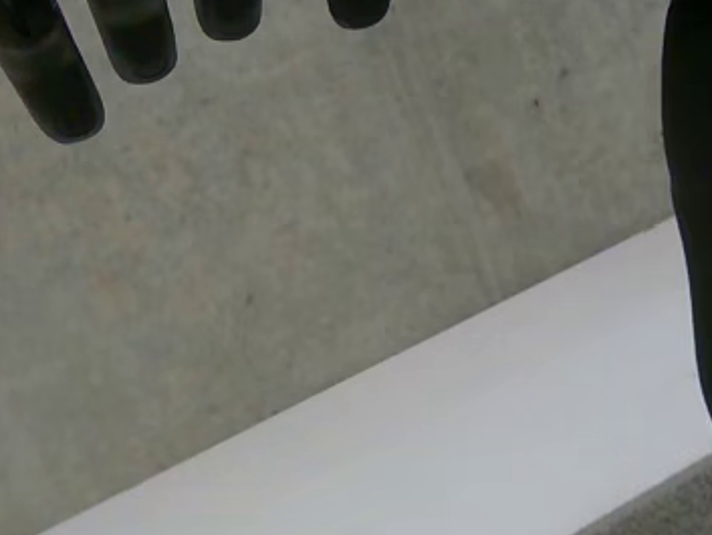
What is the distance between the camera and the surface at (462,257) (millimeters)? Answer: 716 millimeters from the camera.
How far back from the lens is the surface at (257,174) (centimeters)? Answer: Roughly 66.7 centimeters from the viewpoint.
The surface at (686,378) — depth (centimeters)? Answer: I'd estimate 42.4 centimeters.
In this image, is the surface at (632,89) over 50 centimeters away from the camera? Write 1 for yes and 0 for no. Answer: 1
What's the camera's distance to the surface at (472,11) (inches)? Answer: The surface at (472,11) sits about 27.6 inches away.
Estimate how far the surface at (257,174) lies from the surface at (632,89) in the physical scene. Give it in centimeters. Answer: roughly 36.0 centimeters
